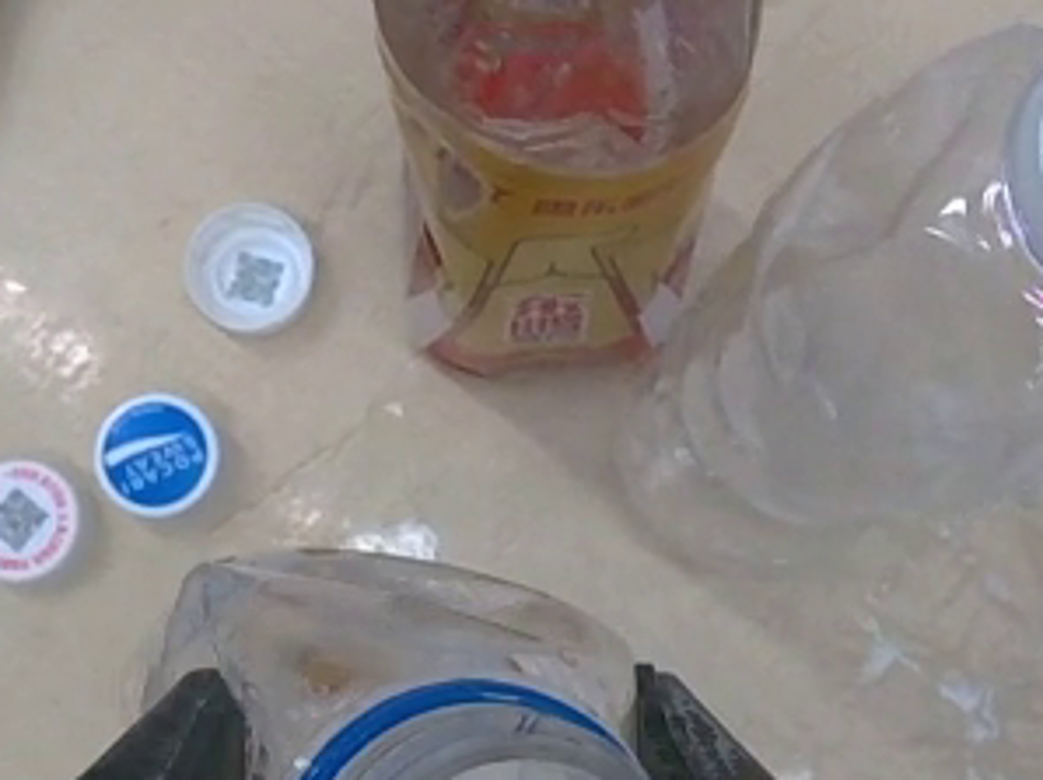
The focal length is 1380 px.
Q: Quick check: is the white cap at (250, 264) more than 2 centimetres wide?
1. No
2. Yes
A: 2
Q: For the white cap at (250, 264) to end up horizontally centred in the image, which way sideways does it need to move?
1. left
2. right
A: 2
